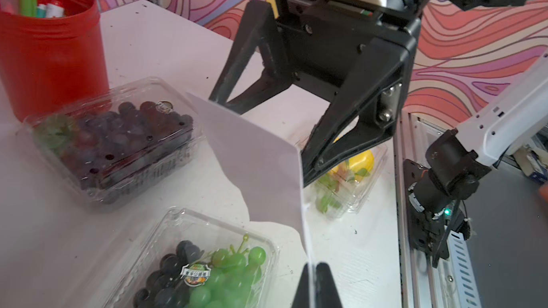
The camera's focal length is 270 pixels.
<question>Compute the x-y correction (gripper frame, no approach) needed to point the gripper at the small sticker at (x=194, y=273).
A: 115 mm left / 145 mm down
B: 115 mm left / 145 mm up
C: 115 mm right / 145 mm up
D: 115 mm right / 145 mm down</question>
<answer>A</answer>
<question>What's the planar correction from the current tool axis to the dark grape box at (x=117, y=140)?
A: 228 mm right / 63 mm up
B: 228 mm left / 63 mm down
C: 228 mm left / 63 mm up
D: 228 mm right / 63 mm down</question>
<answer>B</answer>
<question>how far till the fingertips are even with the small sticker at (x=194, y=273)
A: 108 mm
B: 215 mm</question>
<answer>A</answer>
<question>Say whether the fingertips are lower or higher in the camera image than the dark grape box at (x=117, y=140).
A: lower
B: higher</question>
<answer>A</answer>
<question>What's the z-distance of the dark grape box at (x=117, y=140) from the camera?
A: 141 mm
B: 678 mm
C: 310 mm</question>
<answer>C</answer>
